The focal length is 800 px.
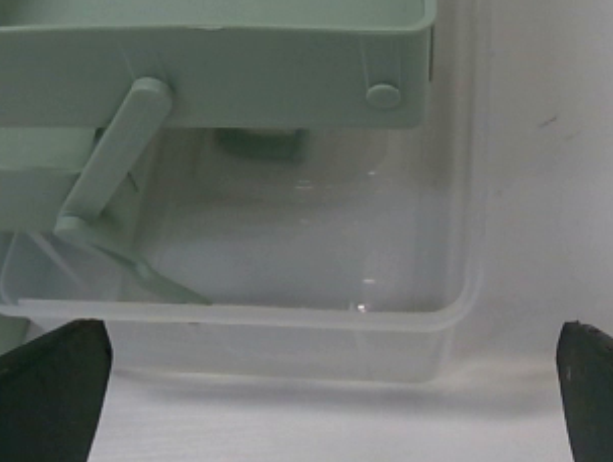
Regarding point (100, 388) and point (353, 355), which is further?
point (353, 355)

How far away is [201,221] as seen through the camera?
47.5 centimetres

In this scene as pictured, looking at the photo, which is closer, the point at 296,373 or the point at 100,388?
the point at 100,388

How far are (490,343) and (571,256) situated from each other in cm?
6.9

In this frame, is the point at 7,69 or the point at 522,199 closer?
the point at 7,69

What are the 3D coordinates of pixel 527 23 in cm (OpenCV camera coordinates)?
(14.7, -13.8, 52.0)

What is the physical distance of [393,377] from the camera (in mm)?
394

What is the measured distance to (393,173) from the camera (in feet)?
1.547

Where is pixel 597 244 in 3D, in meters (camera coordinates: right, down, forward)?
(0.160, 0.007, 0.428)

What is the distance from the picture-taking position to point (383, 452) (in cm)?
38.6

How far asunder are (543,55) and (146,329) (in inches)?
12.18

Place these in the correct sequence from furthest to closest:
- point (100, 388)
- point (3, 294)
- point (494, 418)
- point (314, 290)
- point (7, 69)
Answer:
point (314, 290)
point (494, 418)
point (3, 294)
point (7, 69)
point (100, 388)

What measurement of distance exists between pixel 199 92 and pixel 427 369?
0.633ft

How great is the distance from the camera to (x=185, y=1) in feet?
0.950

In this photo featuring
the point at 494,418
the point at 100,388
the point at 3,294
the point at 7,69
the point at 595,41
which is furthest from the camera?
the point at 595,41

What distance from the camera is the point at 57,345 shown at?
0.431ft

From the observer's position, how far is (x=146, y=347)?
38.1 centimetres

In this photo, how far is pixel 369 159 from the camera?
0.480 m

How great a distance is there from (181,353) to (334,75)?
20.1 cm

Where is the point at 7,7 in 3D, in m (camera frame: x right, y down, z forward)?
(-0.110, -0.082, 0.298)

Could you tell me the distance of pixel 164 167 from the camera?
19.72 inches

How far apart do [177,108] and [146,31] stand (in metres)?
0.032

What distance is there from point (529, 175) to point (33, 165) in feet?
0.923
